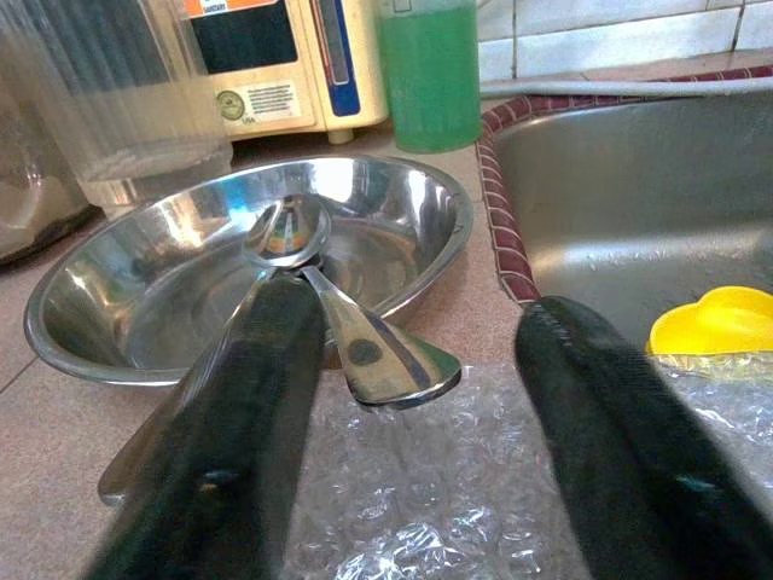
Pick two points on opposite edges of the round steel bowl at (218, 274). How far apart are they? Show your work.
True size ≈ 15.7 cm
Opposite edges: (26, 328), (470, 204)
Size in the image = √((470 - 26)² + (328 - 204)²) = 461 px
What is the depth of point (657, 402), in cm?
6.6
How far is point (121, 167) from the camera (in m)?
0.274
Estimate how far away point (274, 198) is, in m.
0.250
